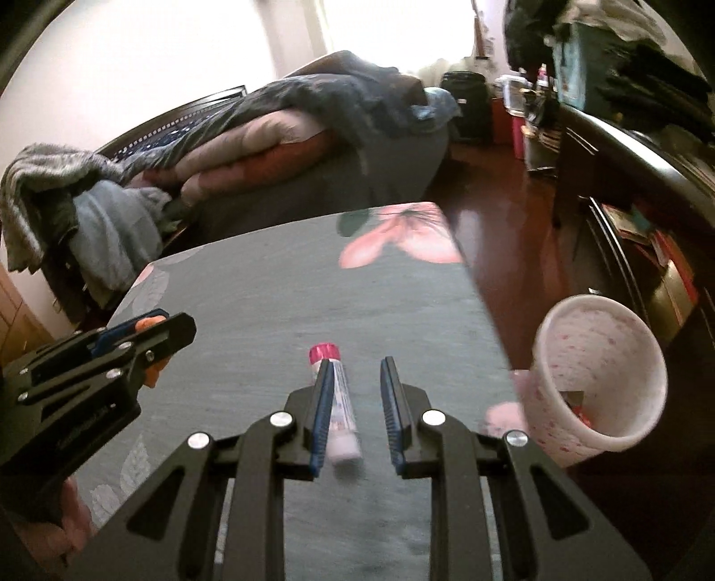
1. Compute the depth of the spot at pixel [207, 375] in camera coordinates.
Estimated at 22.6 cm.
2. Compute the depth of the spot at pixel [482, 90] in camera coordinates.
Estimated at 178.9 cm.
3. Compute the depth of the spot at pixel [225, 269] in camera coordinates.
Estimated at 35.5 cm.
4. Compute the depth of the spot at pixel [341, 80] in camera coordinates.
Estimated at 44.7 cm.
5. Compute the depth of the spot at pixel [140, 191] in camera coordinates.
Estimated at 62.0 cm.
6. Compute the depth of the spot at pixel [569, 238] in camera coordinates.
Estimated at 84.3 cm.
